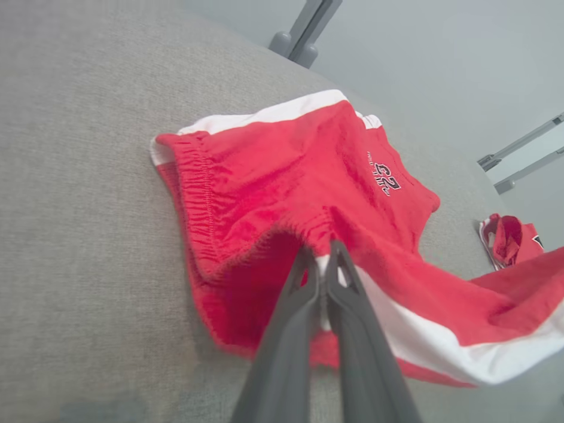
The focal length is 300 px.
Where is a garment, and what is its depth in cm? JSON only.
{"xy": [286, 177], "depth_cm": 22.5}
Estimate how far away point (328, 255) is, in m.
0.092
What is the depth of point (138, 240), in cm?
15.7
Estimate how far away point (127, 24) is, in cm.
22.9
